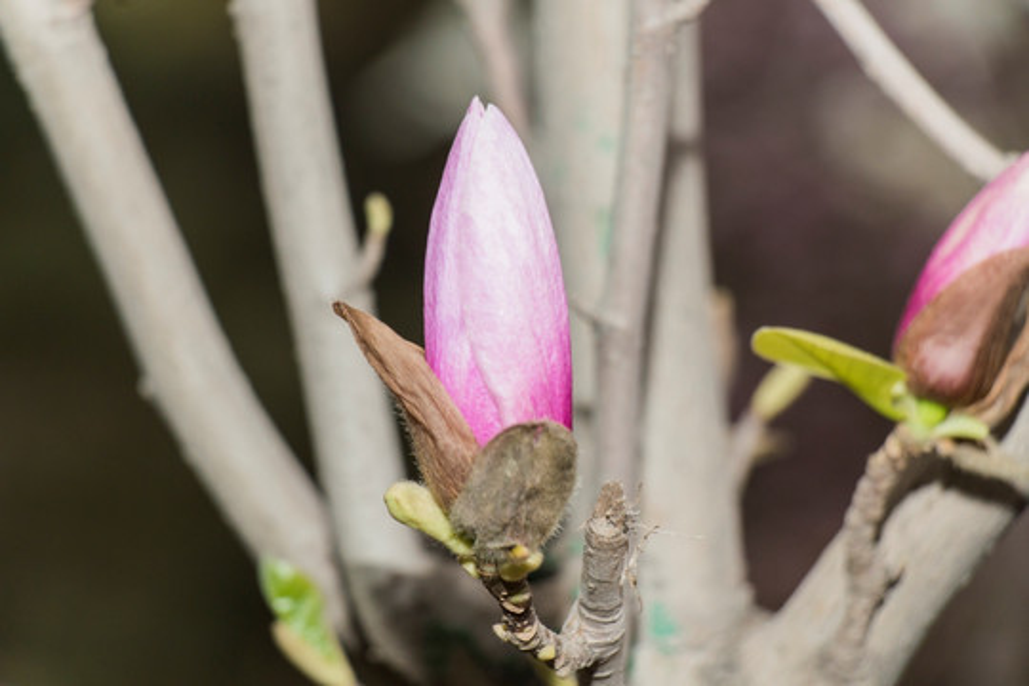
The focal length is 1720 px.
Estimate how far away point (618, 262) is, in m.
0.320
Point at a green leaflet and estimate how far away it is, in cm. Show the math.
Pixel: (864, 382)
Edge pixels: (757, 330), (984, 437)
Size in pixels = √((984 − 757)² + (437 − 330)²) = 251 px
Physical size ≈ 4.2 cm
Distance = focal length × physical size / size in pixels = 1720 × 4.2 / 251 = 28.8 cm
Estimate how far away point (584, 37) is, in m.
0.377
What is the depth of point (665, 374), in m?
0.384
